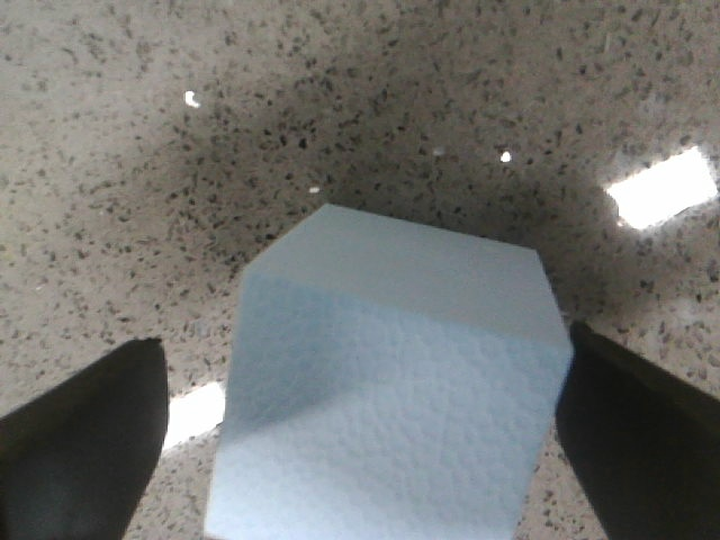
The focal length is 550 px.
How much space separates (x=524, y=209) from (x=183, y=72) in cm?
10.1

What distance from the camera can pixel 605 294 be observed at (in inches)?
5.79

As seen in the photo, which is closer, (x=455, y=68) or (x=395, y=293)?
(x=395, y=293)

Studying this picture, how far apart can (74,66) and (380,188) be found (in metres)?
0.097

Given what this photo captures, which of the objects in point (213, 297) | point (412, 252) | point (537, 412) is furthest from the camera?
point (213, 297)

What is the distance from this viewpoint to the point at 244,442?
108mm

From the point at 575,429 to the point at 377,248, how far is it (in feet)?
0.174

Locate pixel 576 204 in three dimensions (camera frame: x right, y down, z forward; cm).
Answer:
(5.6, -1.1, 14.3)

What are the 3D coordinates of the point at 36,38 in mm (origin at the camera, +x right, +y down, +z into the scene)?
(-95, -60, 163)

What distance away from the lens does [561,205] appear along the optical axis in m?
0.144

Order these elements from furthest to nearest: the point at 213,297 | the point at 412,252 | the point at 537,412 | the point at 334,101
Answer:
the point at 213,297
the point at 334,101
the point at 412,252
the point at 537,412

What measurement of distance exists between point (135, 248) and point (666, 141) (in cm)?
15.2

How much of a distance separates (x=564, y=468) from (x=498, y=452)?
0.078 metres

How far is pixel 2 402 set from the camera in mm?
198

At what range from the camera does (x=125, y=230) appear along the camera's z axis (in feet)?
0.564

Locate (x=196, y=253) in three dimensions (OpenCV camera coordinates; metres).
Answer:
(-0.050, 0.003, 0.169)

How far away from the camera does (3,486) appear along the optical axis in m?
0.060

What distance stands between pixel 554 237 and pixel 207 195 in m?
0.099

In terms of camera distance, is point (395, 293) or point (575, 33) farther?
point (575, 33)

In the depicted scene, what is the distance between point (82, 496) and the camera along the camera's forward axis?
7.5cm

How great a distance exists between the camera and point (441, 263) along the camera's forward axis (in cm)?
12.1

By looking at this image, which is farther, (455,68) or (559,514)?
(559,514)

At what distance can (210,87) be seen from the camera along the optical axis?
0.155 m
